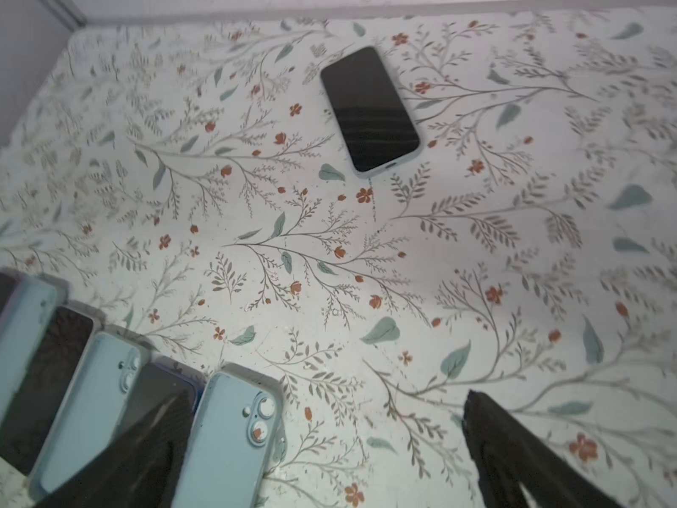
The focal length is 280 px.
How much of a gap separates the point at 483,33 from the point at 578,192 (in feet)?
0.639

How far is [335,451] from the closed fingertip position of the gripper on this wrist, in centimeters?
16.9

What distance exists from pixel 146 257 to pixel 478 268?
1.161 ft

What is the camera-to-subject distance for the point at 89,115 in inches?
16.70

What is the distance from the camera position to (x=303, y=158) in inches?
12.49

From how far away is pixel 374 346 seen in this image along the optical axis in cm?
24.7

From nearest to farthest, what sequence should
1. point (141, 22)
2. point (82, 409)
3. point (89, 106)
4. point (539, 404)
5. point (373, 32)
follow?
point (539, 404) → point (82, 409) → point (373, 32) → point (89, 106) → point (141, 22)

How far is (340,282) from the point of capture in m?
0.269

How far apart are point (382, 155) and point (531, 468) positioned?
0.849 feet

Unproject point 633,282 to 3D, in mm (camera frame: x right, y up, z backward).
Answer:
(223, -20, -222)

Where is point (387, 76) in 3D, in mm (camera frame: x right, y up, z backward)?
(53, 182, -309)

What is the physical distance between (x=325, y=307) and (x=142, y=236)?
0.245 meters

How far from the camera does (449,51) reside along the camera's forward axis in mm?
315

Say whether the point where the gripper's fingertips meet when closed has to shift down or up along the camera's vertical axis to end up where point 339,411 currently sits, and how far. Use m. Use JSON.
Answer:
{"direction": "down", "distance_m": 0.074}

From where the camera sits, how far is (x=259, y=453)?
243 mm

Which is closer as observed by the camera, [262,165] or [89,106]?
[262,165]

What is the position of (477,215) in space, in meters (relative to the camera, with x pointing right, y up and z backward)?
(0.126, 0.033, -0.260)

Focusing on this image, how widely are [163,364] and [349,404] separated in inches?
7.53

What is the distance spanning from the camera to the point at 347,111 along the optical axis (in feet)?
1.014

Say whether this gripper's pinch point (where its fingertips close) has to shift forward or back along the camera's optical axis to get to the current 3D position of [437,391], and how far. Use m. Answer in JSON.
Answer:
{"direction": "forward", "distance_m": 0.134}

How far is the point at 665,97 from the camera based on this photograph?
25.4 centimetres

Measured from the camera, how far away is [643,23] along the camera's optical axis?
277 mm

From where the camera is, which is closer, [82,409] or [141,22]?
[82,409]

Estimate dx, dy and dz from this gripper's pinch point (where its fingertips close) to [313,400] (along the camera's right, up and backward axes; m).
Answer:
(-0.018, -0.069, -0.150)

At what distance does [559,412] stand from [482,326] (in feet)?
0.230

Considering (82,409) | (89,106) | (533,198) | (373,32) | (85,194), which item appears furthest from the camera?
(89,106)
